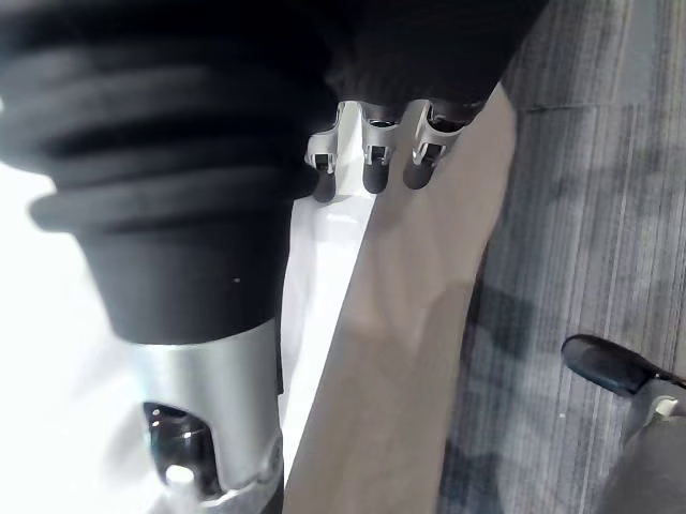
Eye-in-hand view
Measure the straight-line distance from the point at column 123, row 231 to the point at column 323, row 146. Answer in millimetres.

Roughly 109 mm

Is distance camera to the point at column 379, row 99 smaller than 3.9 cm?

No

